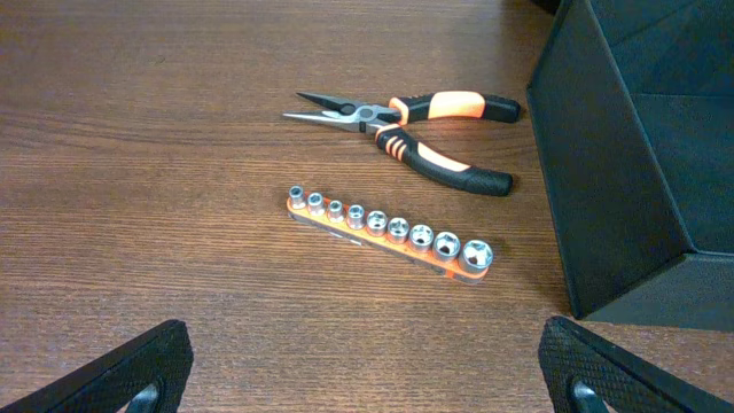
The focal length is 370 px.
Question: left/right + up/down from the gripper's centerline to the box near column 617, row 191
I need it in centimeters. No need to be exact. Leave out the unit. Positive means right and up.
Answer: [11, 1]

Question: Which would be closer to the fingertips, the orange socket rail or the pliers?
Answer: orange socket rail

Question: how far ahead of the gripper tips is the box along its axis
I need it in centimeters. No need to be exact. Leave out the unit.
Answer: 8

